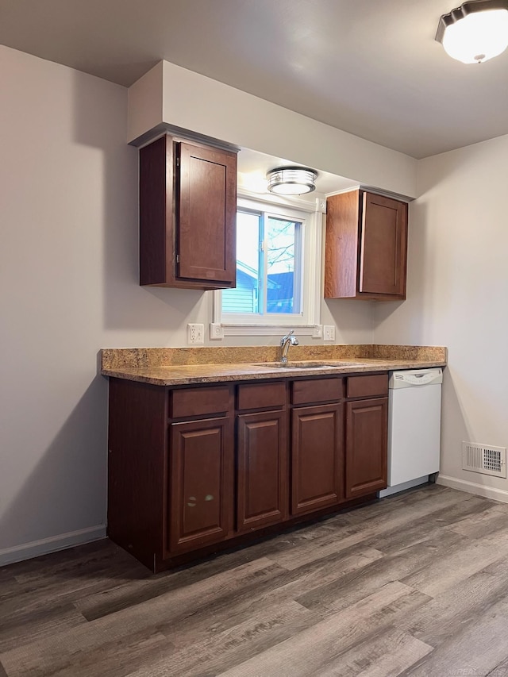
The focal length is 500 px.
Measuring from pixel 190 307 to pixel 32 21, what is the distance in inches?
59.6

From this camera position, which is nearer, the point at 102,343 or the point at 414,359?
the point at 102,343

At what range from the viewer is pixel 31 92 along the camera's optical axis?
2367mm

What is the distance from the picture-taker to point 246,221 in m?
3.35

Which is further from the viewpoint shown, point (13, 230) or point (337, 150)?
point (337, 150)

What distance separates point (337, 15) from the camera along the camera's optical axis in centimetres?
204

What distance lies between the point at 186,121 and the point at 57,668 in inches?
91.1

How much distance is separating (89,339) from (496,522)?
2499 mm

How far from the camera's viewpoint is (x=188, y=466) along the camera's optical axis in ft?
7.38

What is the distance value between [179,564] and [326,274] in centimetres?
222

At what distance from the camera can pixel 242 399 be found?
2445 millimetres

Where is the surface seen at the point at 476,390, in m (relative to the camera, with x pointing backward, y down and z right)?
(-3.43, 0.35, 1.52)

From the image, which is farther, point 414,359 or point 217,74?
point 414,359

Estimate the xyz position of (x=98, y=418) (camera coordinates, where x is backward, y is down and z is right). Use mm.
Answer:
(-2596, 414, -806)

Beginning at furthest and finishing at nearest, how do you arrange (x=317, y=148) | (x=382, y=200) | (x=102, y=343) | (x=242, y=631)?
(x=382, y=200) > (x=317, y=148) > (x=102, y=343) > (x=242, y=631)

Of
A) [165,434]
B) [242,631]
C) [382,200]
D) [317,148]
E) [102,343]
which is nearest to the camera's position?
[242,631]

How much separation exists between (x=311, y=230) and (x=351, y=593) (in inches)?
94.5

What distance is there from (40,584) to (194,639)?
0.78 metres

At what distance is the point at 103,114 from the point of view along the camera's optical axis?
8.49 feet

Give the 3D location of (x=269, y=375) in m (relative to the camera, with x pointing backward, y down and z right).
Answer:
(-2.52, 0.18, 0.08)

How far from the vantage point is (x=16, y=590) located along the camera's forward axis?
6.78 feet

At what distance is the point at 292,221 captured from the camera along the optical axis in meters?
3.55

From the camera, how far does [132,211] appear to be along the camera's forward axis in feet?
8.82
